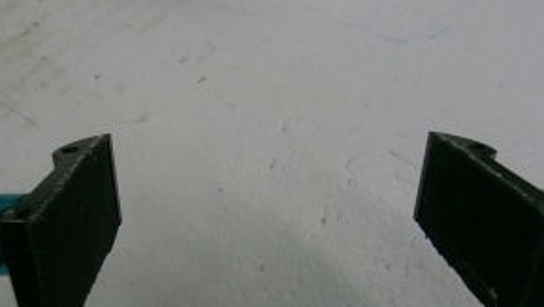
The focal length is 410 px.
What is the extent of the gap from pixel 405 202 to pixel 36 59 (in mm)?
162

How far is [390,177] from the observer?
0.507 feet

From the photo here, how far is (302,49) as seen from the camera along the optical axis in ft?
0.638

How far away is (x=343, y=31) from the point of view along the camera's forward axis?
20.6 cm

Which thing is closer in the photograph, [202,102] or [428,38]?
[202,102]

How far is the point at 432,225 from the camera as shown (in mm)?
102

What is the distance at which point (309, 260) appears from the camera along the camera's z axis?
0.130 m

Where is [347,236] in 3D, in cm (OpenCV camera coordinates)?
(2.5, 2.8, 13.8)

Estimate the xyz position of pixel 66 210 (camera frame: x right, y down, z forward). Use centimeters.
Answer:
(-4.1, 1.1, 7.7)

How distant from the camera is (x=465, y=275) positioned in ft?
0.291

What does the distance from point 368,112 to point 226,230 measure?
0.080 metres

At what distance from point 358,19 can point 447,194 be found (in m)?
0.139

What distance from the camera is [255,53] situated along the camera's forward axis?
18.9 cm

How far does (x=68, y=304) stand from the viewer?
7.5cm

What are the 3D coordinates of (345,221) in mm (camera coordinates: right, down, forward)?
(25, 23, 141)

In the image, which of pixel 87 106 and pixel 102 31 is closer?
pixel 87 106

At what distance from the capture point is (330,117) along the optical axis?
6.68 inches

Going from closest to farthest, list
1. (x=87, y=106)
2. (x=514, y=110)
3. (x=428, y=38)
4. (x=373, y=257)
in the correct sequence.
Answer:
(x=373, y=257)
(x=87, y=106)
(x=514, y=110)
(x=428, y=38)

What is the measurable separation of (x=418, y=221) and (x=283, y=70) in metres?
0.099

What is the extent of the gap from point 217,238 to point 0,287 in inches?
2.50

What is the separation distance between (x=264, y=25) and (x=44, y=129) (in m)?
0.111

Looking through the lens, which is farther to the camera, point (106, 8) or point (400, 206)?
point (106, 8)

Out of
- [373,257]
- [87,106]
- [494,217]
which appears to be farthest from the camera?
[87,106]
